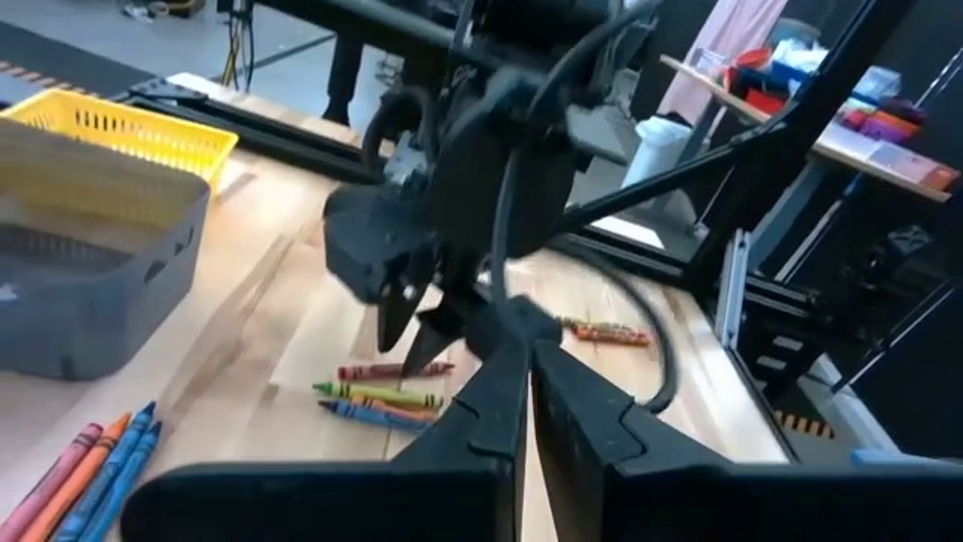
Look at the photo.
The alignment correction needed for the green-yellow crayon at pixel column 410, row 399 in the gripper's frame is 6.5 centimeters to the left and 14.5 centimeters down.
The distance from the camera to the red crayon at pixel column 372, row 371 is 35.9 centimeters.
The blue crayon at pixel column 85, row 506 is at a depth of 22.6 centimeters.
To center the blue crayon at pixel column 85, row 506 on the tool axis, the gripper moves 19.8 centimeters to the left and 12.3 centimeters down.
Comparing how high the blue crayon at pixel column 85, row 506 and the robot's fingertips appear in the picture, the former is lower.
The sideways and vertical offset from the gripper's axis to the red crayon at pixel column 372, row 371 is 9.5 centimeters to the left and 13.4 centimeters down.
